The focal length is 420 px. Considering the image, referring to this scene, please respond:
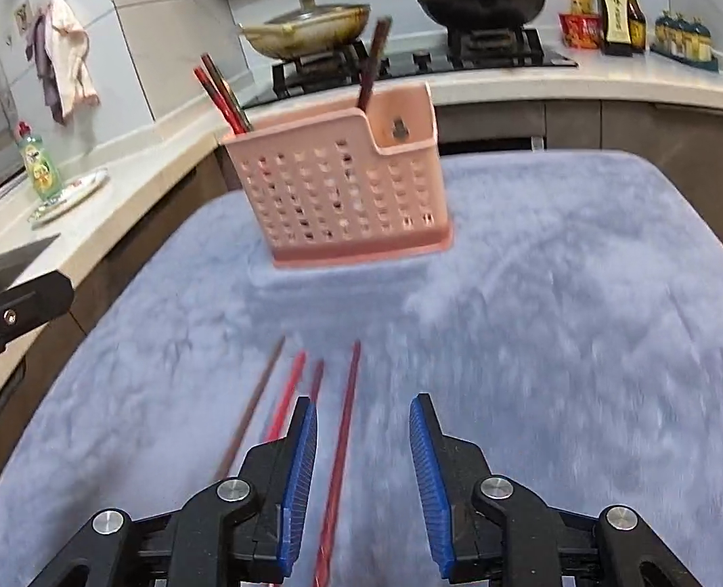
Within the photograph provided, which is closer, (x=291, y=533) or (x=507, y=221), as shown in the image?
(x=291, y=533)

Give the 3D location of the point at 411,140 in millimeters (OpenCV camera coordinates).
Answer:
(47, -142, 371)

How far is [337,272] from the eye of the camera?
39.5cm

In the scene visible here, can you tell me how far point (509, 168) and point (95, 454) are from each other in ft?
1.77

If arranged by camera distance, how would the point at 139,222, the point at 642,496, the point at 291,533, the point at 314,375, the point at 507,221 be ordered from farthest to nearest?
the point at 139,222 → the point at 507,221 → the point at 314,375 → the point at 642,496 → the point at 291,533

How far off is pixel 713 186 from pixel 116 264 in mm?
1200

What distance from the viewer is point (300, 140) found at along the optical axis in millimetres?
329

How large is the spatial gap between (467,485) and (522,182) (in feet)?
1.45

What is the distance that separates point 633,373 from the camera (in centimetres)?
22.8

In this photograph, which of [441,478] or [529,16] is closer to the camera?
[441,478]

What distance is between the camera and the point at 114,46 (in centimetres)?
69.0

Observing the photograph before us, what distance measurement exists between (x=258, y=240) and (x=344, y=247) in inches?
5.57

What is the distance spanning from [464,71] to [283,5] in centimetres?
73.5

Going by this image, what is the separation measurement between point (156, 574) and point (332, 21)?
995 mm

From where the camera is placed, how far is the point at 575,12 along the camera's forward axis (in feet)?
2.87

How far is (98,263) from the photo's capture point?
1.702 ft

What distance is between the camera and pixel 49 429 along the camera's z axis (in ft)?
1.02

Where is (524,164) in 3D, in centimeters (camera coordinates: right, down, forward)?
(20.7, -16.5, 48.9)

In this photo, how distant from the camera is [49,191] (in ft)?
2.70

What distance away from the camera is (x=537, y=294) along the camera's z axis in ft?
1.01

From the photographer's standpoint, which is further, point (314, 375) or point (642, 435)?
point (314, 375)

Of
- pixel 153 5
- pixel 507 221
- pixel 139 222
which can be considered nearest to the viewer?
pixel 507 221

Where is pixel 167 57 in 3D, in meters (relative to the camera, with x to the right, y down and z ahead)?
(-0.474, -0.584, 0.832)
